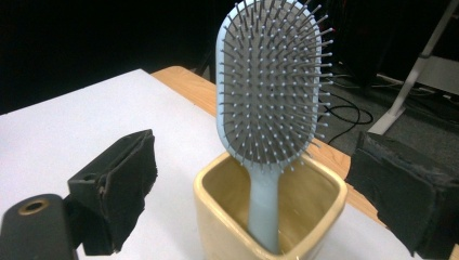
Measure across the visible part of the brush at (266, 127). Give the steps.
Actual size ≈ 6.5 cm
Opposite edges: (217, 127), (315, 127)
Size in pixels = 315 - 217 = 98 px
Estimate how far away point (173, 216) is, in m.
0.255
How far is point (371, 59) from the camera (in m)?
1.460
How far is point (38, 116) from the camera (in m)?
0.388
